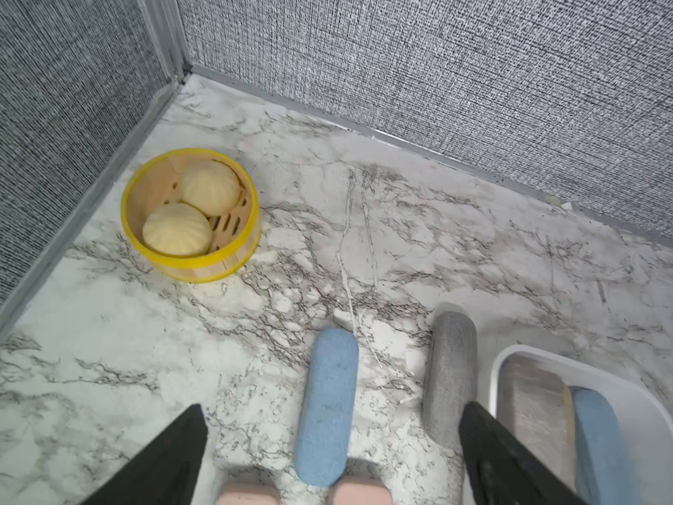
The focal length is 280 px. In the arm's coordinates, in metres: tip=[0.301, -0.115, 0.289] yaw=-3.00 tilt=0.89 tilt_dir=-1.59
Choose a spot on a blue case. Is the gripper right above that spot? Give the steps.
Blue case: pixel (325, 421)
Where the gripper would land: (283, 395)
Gap right in the image ≈ 0.046 m
Gap up in the image ≈ -0.025 m
Image right, in the arm's axes = (cos(yaw), sin(yaw)) = (cos(-3.00), sin(-3.00)) = (-0.990, -0.141)
Image up, in the arm's axes = (-sin(yaw), cos(yaw)) = (0.141, -0.990)
Move = gap right × image right + gap up × image up = 0.046 × (-0.990, -0.141) + (-0.025) × (0.141, -0.990) = (-0.049, 0.018) m
New position = tip + move = (0.301, -0.115) + (-0.049, 0.018) = (0.252, -0.097) m
Length of the move = √((-0.049)² + 0.018²) = 0.052 m
Lined up (within 0.02 m)? 0.052 ≥ 0.02, so no
